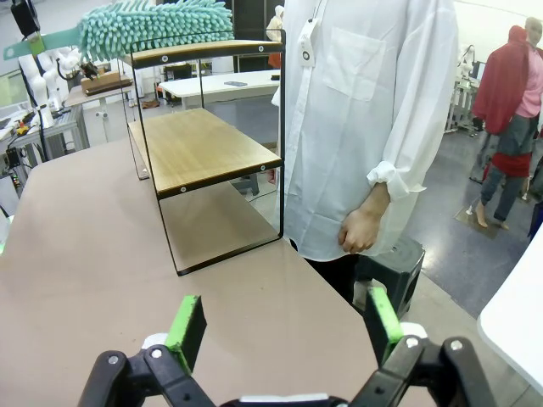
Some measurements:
Looking through the camera, the point at (255,282) is about 19.0 in away.
Looking at the point at (262,318) and the point at (469,89), what sits nearer the lens is the point at (262,318).
Seen from the camera, the point at (103,303) lies at a depth of 16.9 in.
The difference in camera distance, the point at (527,213) minus the point at (212,161), is 63.1 in.
Measured from the camera, the point at (229,189) is 28.7 in away.
